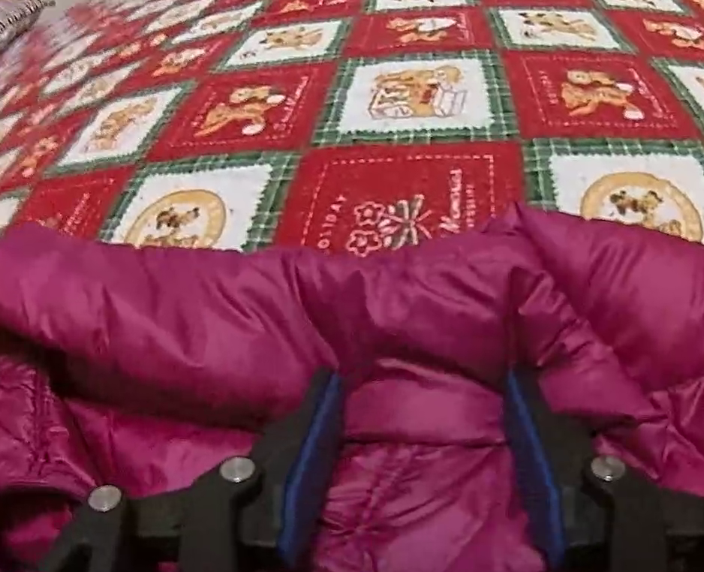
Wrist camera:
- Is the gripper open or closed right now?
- It is open.
- Depth to the magenta puffer jacket at 658,325, please. Report lengths in cm. A rough figure will do. Format: JSON
- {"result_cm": 9}
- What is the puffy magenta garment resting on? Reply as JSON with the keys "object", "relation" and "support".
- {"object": "puffy magenta garment", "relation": "on", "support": "patchwork bedspread"}
- Which of the red patchwork bedspread at 433,175 or the surface at 477,452 is the shorter distance from the camera? Format: JSON
- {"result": "surface at 477,452"}
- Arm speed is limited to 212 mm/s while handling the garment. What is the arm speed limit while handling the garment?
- 212 mm/s
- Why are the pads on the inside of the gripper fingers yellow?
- The pads on the gripper fingers are blue, not yellow.
